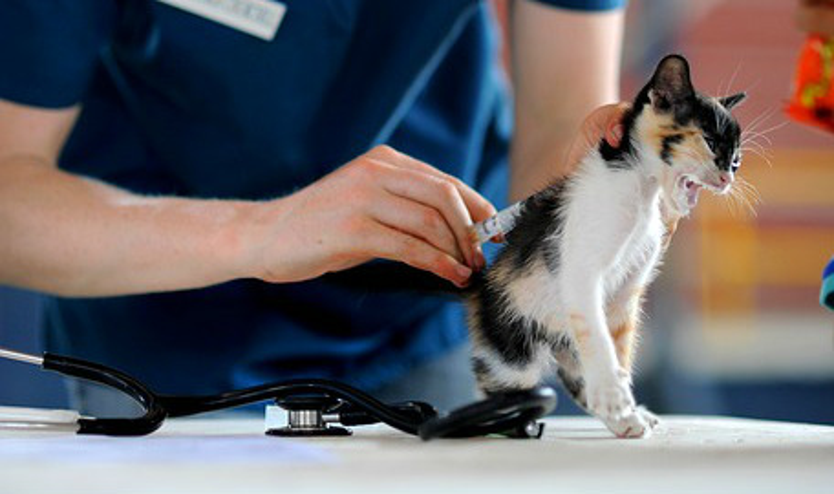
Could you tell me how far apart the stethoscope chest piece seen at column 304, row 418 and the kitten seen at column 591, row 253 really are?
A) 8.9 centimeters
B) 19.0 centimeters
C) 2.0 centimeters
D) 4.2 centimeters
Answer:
B) 19.0 centimeters
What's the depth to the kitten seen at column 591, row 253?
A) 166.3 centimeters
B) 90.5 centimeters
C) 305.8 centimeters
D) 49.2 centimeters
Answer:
B) 90.5 centimeters
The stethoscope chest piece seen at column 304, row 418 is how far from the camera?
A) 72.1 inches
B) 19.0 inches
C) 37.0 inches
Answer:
C) 37.0 inches
